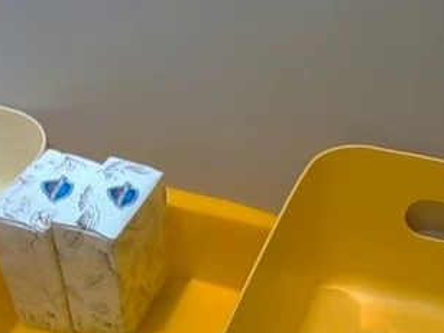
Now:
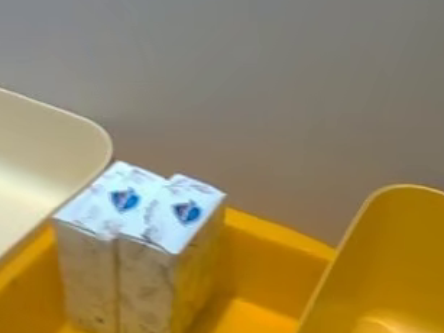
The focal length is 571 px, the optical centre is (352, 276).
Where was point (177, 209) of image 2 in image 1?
[112, 192]
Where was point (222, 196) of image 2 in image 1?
[158, 175]
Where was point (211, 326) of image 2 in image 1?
[169, 310]
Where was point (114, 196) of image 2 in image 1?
[47, 185]
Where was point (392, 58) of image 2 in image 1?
[317, 14]
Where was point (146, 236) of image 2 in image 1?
[81, 223]
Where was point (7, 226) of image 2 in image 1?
out of view
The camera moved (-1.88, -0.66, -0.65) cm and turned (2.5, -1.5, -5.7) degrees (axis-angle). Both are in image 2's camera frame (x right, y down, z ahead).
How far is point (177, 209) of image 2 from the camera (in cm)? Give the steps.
Same point in image 1: (112, 192)
Lens distortion: small
With the camera's turn undone = (112, 192) rotated by (-2.5, 1.5, 5.7) degrees = (139, 196)
Shift in x = 139 − 177 = -38 px
Pixels from centre = 139 − 352 = -213 px
Depth = (focal length × move right − pixels from centre × move ahead) / shift = (571 × (-1.88) − (-213) × (-0.65)) / (-38) = (-1073.48 − 138.45) / (-38) = -1211.93 / (-38) = 31.9 cm
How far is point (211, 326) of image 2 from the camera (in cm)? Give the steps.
Same point in image 1: (169, 310)
Lens distortion: small
With the camera's turn undone = (169, 310) rotated by (-2.5, 1.5, 5.7) degrees = (181, 317)
Shift in x = 181 − 211 = -30 px
Pixels from centre = 181 − 352 = -171 px
Depth = (focal length × move right − pixels from centre × move ahead) / shift = (571 × (-1.88) − (-171) × (-0.65)) / (-30) = (-1073.48 − 111.15) / (-30) = -1184.63 / (-30) = 39.5 cm
